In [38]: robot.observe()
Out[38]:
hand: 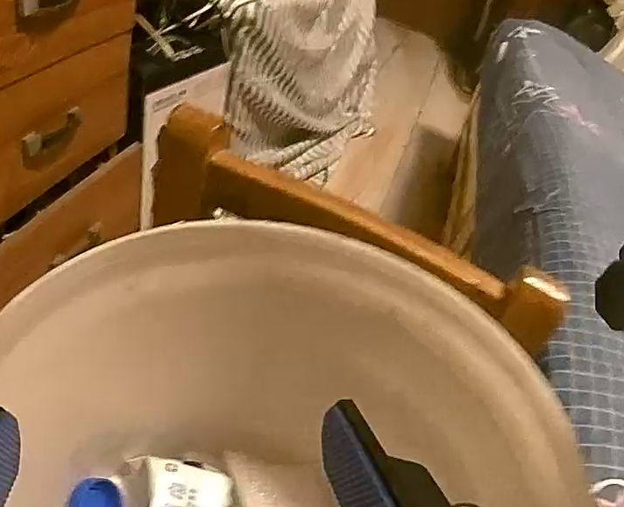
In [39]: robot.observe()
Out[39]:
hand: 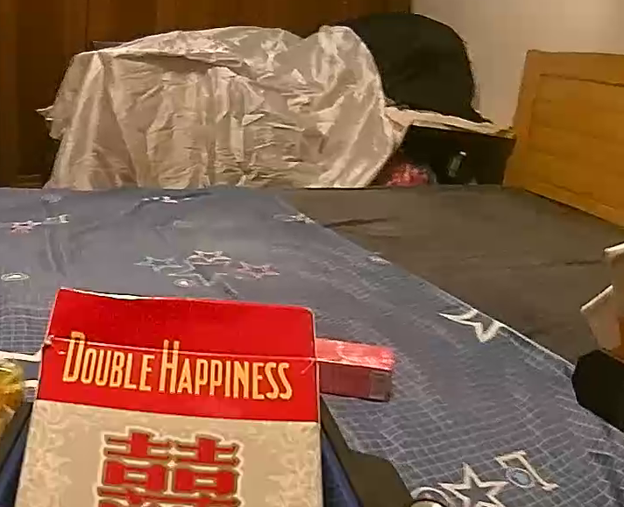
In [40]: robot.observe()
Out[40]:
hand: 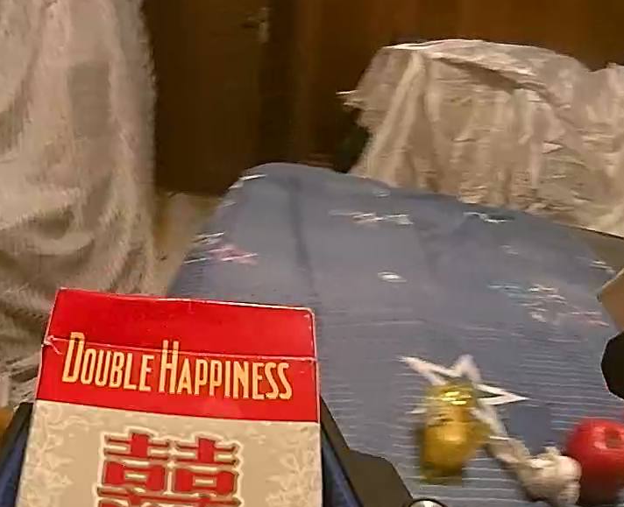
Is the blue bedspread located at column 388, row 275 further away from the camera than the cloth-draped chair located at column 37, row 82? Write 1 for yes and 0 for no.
0
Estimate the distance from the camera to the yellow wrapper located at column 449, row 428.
43.2 cm
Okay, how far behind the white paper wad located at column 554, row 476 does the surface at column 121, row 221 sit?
113.9 cm
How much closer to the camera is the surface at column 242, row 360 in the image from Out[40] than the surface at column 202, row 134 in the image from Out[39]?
156.4 cm
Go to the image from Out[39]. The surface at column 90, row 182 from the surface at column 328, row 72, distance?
94.1 cm
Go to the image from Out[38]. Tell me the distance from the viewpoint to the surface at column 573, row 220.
42.4 cm
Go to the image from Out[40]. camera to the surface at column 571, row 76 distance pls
181.3 cm
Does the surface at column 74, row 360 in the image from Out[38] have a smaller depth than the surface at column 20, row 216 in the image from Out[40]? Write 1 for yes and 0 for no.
1
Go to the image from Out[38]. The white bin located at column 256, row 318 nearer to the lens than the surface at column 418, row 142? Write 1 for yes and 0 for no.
1
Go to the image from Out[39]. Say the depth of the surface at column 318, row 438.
9.7 cm
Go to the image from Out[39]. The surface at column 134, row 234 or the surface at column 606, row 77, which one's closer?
the surface at column 134, row 234
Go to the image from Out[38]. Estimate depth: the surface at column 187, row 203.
31.5 cm
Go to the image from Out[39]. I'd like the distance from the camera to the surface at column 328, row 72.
189.7 cm
